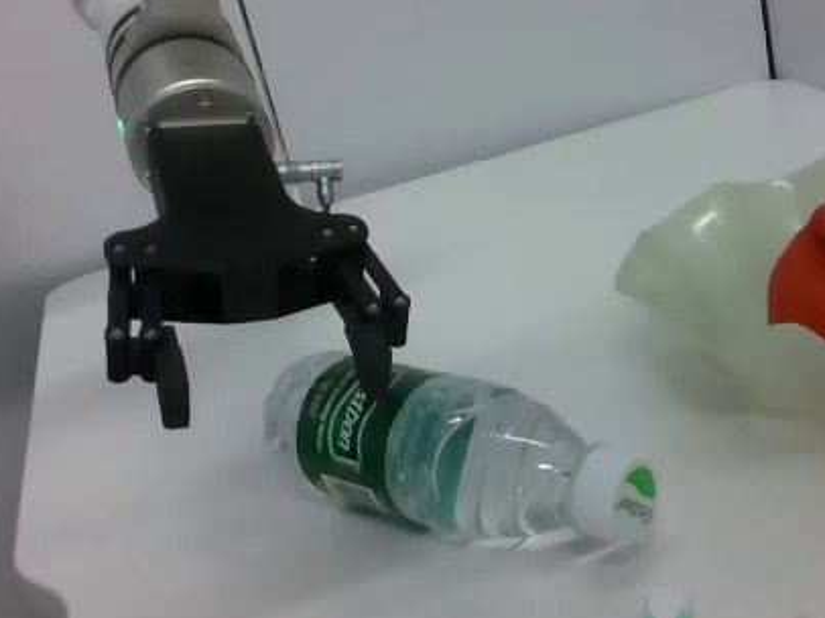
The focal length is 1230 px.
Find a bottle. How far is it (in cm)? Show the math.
Pixel: (448, 462)
Endpoints: (443, 537), (477, 380)
Size in the image = √((477 - 443)² + (537 - 380)²) = 161 px
Physical size ≈ 6.1 cm
Depth = focal length × physical size / size in the image = 1230 × 6.1 / 161 = 46.6 cm
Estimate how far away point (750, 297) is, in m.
0.607
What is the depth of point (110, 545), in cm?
53.5
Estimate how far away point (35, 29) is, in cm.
86.4
